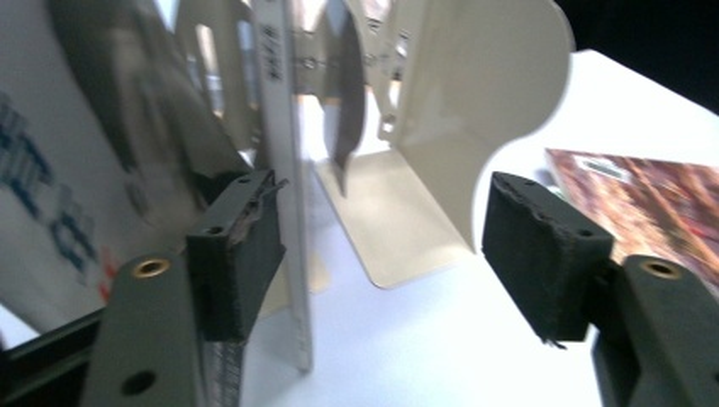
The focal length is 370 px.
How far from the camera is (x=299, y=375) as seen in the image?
0.211m

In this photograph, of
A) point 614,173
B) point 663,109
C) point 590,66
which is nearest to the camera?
point 614,173

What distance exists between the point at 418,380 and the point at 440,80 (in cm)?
20.6

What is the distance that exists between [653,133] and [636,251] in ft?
0.796

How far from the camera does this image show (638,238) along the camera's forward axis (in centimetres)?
27.6

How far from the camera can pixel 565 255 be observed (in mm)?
76

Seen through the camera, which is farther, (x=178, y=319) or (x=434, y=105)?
(x=434, y=105)

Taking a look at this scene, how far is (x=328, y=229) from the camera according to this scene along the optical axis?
0.941 ft

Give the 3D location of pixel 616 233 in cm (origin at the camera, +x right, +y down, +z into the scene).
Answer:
(19.6, 2.3, 27.7)

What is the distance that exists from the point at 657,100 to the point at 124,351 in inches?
24.77

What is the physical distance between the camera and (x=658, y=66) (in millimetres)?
1169

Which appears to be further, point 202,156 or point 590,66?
point 590,66

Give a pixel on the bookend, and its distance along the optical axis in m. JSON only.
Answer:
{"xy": [473, 109], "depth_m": 0.245}

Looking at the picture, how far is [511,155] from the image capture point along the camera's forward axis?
14.66 inches

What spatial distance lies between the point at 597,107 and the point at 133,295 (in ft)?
1.756

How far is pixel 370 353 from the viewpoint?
224mm

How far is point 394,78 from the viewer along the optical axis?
1.014 ft

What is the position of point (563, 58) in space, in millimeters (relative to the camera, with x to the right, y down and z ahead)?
(100, -70, 178)
